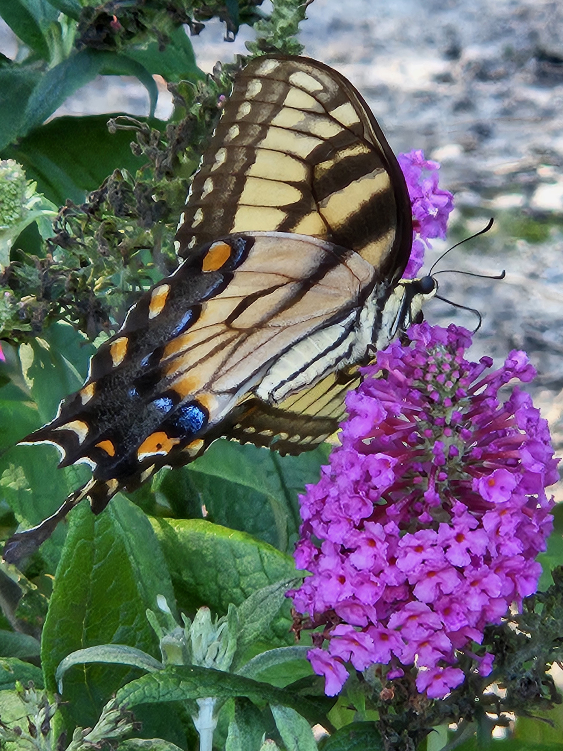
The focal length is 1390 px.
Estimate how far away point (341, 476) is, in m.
0.226
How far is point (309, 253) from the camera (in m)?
0.267
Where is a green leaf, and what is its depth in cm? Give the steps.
Position in the image: (102, 602)
Edges: (70, 724), (125, 499)
Apparent span = √((125 − 70)² + (724 − 499)²) = 232 px
Physical span ≈ 3.9 cm
Distance from the camera = focal length × physical span / apparent span = 1390 × 3.9 / 232 = 23.4 cm
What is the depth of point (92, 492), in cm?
24.3
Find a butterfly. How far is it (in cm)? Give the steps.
Position in the image: (256, 288)
Edges: (53, 521), (369, 108)
Apparent span = √((369 − 53)² + (521 − 108)²) = 520 px
Physical span ≈ 9.8 cm
Distance from the camera = focal length × physical span / apparent span = 1390 × 9.8 / 520 = 26.2 cm
